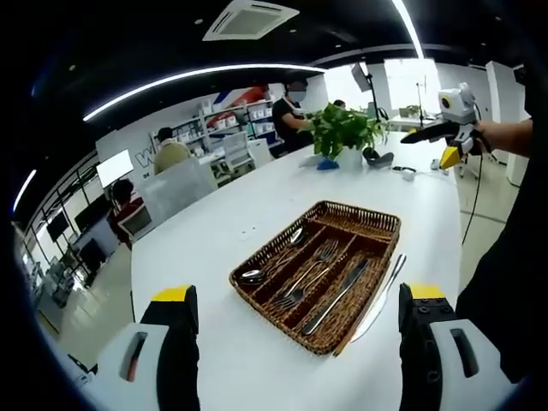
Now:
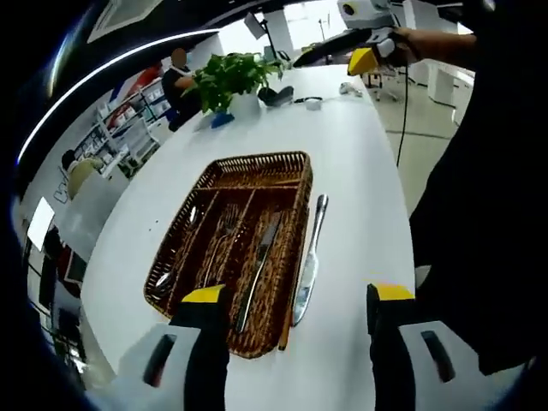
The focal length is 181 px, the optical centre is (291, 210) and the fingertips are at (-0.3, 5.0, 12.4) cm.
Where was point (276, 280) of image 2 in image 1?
[355, 306]
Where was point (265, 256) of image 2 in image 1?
[350, 286]
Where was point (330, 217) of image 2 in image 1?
[403, 271]
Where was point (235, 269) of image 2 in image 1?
[322, 288]
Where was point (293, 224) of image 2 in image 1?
[378, 270]
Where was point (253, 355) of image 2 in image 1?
[316, 352]
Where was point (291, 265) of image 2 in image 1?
[367, 298]
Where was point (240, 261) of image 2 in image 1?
[328, 283]
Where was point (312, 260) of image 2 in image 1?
[382, 298]
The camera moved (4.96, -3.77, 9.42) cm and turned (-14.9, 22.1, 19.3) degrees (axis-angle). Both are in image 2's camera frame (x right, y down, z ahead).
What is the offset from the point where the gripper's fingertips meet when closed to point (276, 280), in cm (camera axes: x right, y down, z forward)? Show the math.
In image 1: (355, 306)
Lens distortion: too large to triangulate
Depth by eye ≈ 20.2 cm
Right of the camera ≈ -1.7 cm
Down from the camera ≈ 8.2 cm
From the fingertips = (right, down, depth) − fingertips = (-1.7, 8.2, 20.2) − (-0.3, 5.0, 12.4) = (-1.4, 3.2, 7.8) cm
Between the fingers? no
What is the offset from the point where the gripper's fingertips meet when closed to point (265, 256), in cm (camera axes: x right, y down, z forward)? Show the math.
In image 1: (350, 286)
Lens distortion: too large to triangulate
Depth by eye ≈ 27.4 cm
Right of the camera ≈ -4.0 cm
Down from the camera ≈ 7.1 cm
From the fingertips = (right, down, depth) − fingertips = (-4.0, 7.1, 27.4) − (-0.3, 5.0, 12.4) = (-3.7, 2.1, 15.0) cm
Between the fingers? no
